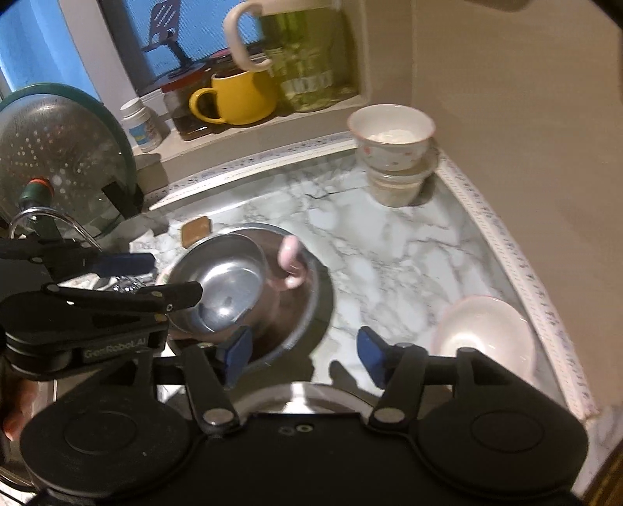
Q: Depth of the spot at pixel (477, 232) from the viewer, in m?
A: Roughly 0.321 m.
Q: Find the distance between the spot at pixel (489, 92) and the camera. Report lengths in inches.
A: Roughly 8.8 in.
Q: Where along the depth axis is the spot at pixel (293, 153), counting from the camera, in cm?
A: Roughly 43.5 cm.
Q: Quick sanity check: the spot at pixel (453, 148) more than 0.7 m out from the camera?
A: Nope.
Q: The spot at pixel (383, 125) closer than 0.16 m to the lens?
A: Nope.
